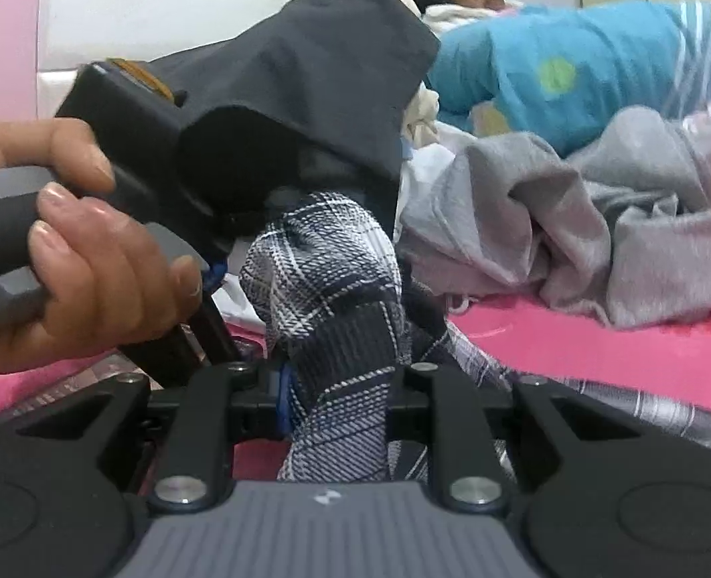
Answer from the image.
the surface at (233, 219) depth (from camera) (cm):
18.9
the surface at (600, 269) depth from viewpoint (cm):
38.8
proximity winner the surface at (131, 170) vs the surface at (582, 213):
surface at (131, 170)
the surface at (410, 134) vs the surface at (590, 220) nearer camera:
surface at (590, 220)
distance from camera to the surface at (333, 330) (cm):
11.8
